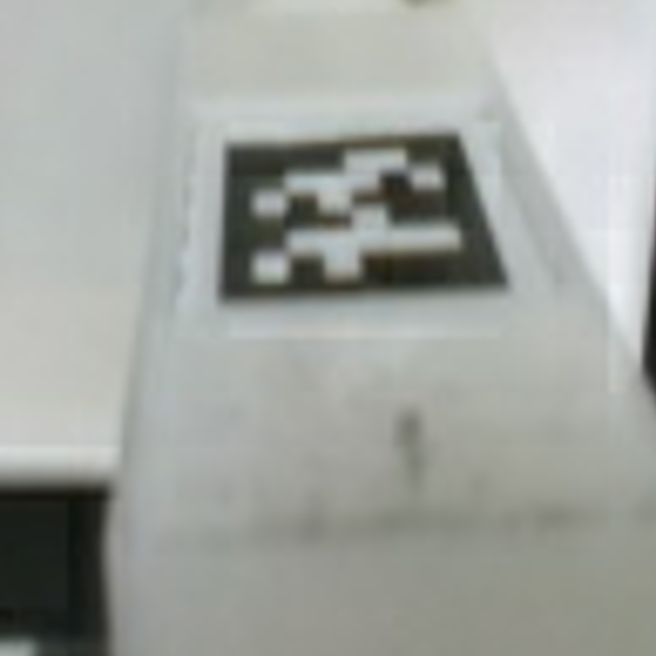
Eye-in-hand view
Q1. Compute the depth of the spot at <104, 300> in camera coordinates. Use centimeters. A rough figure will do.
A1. The spot at <104, 300> sits about 14 cm away.

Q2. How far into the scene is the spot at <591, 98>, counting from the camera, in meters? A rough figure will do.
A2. The depth is 0.12 m.

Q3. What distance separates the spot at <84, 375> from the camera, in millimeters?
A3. About 127 mm.

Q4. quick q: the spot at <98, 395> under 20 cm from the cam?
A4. yes

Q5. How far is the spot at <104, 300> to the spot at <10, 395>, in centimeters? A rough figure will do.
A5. My estimate is 2 cm.

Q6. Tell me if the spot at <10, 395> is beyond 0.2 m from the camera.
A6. no

